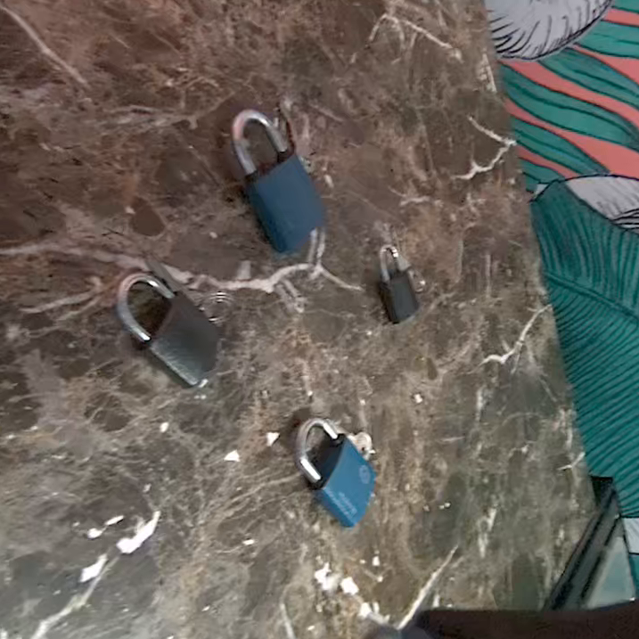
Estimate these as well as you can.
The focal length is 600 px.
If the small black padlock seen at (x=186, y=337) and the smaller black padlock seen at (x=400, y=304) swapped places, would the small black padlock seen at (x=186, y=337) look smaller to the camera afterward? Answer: yes
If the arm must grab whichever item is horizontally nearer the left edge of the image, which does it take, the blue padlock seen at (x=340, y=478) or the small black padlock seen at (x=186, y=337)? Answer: the small black padlock
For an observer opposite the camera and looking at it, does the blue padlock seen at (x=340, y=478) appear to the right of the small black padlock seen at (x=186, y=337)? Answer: no
